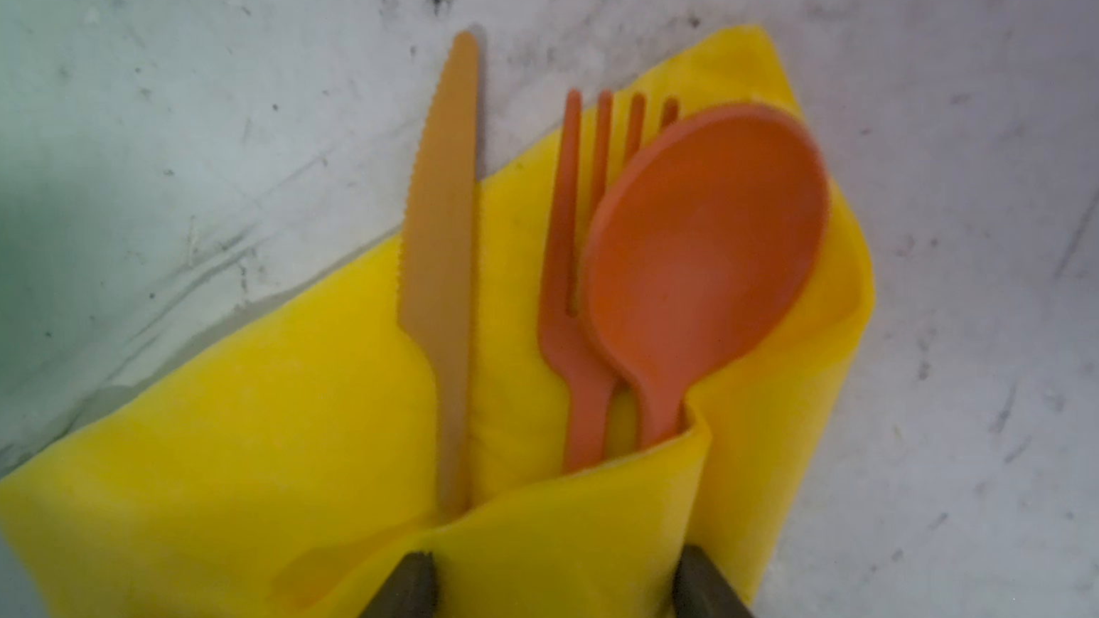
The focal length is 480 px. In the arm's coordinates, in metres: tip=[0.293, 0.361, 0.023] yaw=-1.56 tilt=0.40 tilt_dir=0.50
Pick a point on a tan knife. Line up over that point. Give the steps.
Tan knife: pixel (438, 220)
Spot straight below the gripper: (547, 550)
Offset right in the image ≈ -0.020 m
Offset up in the image ≈ 0.065 m
Image right, in the arm's axes = (cos(yaw), sin(yaw)) = (cos(-1.56), sin(-1.56)) = (0.011, -1.000)
Image up, in the arm's axes = (-sin(yaw), cos(yaw)) = (1.000, 0.011)
Move = offset right · image right + offset up · image up = -0.020 · (0.011, -1.000) + 0.065 · (1.000, 0.011) = (0.065, 0.021) m
Goal = tip + move = (0.293, 0.361) + (0.065, 0.021) = (0.358, 0.382) m
Length of the move = √(0.065² + 0.021²) = 0.068 m
Lined up before the move (within 0.02 m)? 0.068 ≥ 0.02, so no
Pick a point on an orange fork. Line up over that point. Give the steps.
Orange fork: pixel (589, 377)
Spot straight below the gripper: (547, 550)
Offset right in the image ≈ 0.009 m
Offset up in the image ≈ 0.038 m
Image right, in the arm's axes = (cos(yaw), sin(yaw)) = (cos(-1.56), sin(-1.56)) = (0.011, -1.000)
Image up, in the arm's axes = (-sin(yaw), cos(yaw)) = (1.000, 0.011)
Move = offset right · image right + offset up · image up = 0.009 · (0.011, -1.000) + 0.038 · (1.000, 0.011) = (0.038, -0.009) m
Goal = tip + move = (0.293, 0.361) + (0.038, -0.009) = (0.331, 0.352) m
Length of the move = √(0.038² + (-0.009)²) = 0.039 m
Lined up before the move (within 0.02 m)? 0.039 ≥ 0.02, so no
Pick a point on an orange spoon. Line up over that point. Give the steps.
Orange spoon: pixel (708, 222)
Spot straight below the gripper: (547, 550)
Offset right in the image ≈ 0.029 m
Offset up in the image ≈ 0.064 m
Image right, in the arm's axes = (cos(yaw), sin(yaw)) = (cos(-1.56), sin(-1.56)) = (0.011, -1.000)
Image up, in the arm's axes = (-sin(yaw), cos(yaw)) = (1.000, 0.011)
Move = offset right · image right + offset up · image up = 0.029 · (0.011, -1.000) + 0.064 · (1.000, 0.011) = (0.064, -0.028) m
Goal = tip + move = (0.293, 0.361) + (0.064, -0.028) = (0.357, 0.333) m
Length of the move = √(0.064² + (-0.028)²) = 0.070 m
Lined up before the move (within 0.02 m)? 0.070 ≥ 0.02, so no
